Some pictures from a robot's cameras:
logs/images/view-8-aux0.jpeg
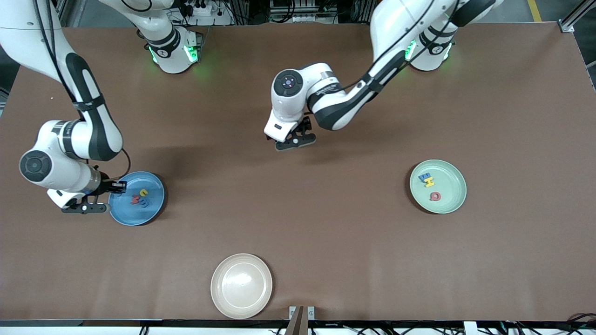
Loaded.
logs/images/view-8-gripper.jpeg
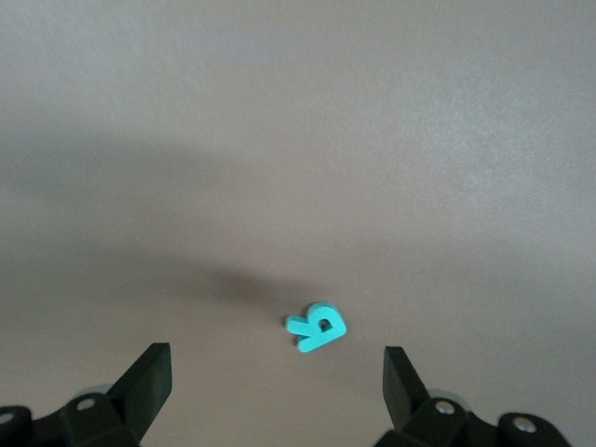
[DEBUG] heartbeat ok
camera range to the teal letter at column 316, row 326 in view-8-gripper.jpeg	236 mm
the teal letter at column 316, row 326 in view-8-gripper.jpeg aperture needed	32 mm
